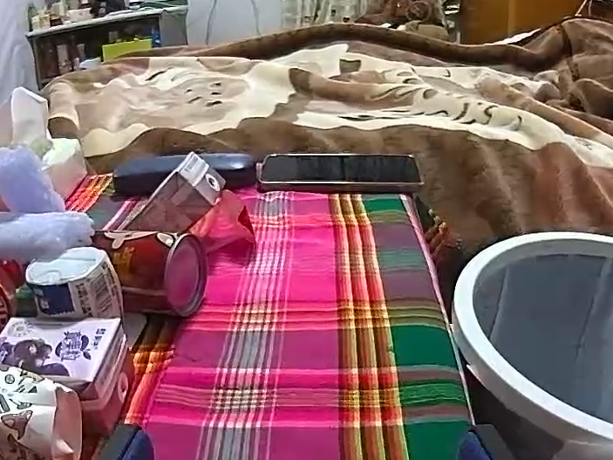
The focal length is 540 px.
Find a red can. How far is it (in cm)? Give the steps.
Position in the image: (160, 271)
Opposite edges: (147, 312), (151, 232)
Apparent span = sqrt((151 - 147)^2 + (312 - 232)^2) = 80 px
True span ≈ 4.8 cm
Distance from the camera = focal length * true span / apparent span = 540 * 4.8 / 80 = 32.4 cm
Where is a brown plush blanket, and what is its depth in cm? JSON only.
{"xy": [553, 129], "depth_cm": 74.0}
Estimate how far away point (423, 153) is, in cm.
71.9
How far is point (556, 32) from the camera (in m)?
1.399
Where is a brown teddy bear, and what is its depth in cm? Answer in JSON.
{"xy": [402, 3], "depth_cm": 231.5}
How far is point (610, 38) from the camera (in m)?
1.325
